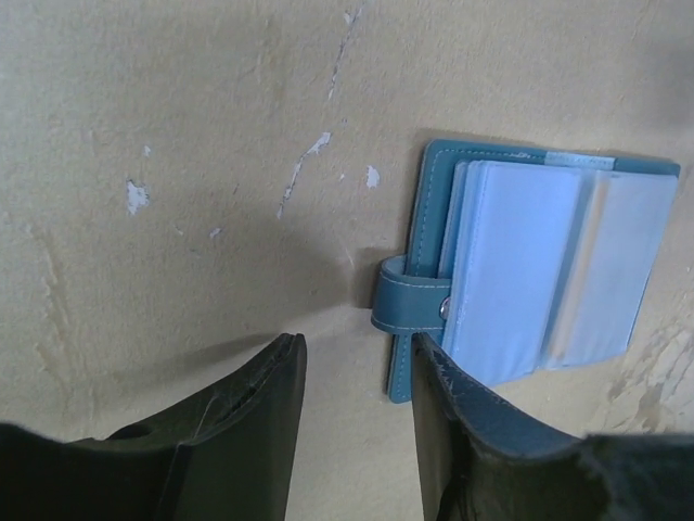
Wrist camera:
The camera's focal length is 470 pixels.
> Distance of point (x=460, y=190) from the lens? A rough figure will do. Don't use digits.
Sixteen centimetres.
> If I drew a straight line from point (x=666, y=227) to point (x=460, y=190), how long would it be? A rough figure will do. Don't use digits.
Sixteen centimetres.
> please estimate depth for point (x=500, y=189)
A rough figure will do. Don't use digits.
Sixteen centimetres.
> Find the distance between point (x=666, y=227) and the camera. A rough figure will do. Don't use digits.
Twenty-four centimetres.
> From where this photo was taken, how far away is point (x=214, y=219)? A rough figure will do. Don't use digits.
Fourteen centimetres.
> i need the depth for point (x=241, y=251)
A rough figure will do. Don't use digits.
Fourteen centimetres.
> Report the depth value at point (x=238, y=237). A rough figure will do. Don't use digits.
Fourteen centimetres.
